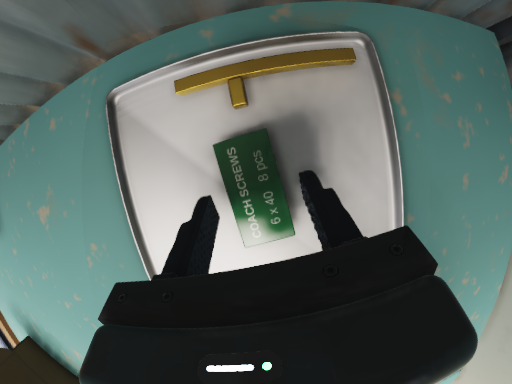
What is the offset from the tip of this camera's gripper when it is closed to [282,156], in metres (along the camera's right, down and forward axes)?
(0.020, -0.031, 0.023)

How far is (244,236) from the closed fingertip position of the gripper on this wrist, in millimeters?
39

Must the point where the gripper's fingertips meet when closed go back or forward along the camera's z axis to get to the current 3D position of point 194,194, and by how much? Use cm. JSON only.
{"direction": "forward", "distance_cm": 3.3}

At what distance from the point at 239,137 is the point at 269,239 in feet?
0.27

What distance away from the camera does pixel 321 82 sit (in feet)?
0.53

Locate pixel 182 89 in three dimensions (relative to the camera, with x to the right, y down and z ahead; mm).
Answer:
(-59, -82, 158)

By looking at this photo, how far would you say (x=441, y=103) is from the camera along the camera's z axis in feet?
0.52

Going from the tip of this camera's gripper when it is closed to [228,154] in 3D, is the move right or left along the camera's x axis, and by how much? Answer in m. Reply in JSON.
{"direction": "left", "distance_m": 0.021}

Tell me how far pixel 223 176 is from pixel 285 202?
1.98 inches

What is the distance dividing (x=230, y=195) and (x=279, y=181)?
38mm

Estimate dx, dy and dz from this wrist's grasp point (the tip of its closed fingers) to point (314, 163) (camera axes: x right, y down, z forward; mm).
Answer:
(47, -26, 23)

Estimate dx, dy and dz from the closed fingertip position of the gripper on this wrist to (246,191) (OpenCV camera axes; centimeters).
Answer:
(-0.8, -0.3, 1.3)

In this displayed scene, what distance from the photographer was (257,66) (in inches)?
5.97

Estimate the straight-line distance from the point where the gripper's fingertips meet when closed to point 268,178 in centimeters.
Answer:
1.8

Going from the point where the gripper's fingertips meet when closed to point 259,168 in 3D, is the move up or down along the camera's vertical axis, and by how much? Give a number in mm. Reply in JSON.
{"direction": "up", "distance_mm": 20}

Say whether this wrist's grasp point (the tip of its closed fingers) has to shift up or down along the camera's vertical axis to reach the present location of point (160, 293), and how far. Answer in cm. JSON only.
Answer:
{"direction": "down", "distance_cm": 3.1}

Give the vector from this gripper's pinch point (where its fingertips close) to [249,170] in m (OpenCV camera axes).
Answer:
(-0.006, -0.019, 0.010)

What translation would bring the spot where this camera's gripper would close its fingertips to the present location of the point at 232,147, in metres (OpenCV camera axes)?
(-0.018, -0.035, 0.007)

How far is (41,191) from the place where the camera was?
202mm

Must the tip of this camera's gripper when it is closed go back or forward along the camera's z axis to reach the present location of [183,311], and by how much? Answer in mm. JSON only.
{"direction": "back", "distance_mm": 97}
